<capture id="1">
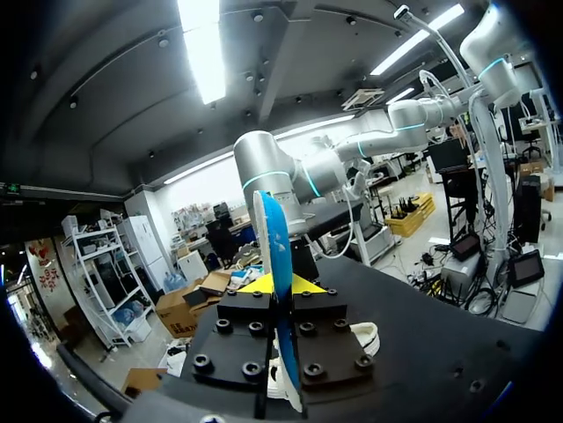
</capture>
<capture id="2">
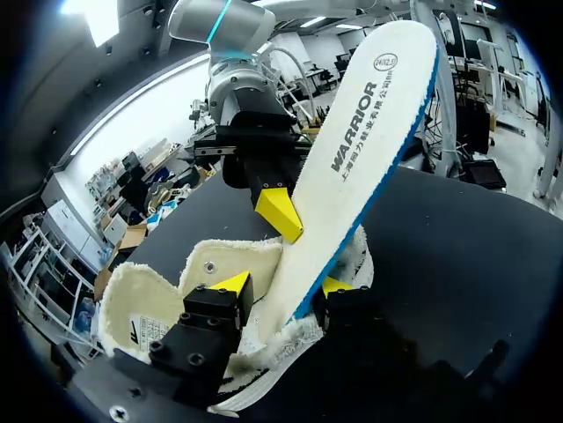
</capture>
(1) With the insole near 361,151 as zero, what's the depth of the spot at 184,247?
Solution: about 0.26 m
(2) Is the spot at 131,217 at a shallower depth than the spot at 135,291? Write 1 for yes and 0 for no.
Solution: 0
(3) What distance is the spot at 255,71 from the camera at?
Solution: about 0.21 m
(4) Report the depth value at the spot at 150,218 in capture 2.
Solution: about 1.15 m
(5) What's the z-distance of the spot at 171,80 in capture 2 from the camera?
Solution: about 3.07 m
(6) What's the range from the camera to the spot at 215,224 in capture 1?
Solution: about 3.46 m
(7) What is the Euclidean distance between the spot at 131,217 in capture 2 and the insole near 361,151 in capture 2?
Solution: about 4.48 m
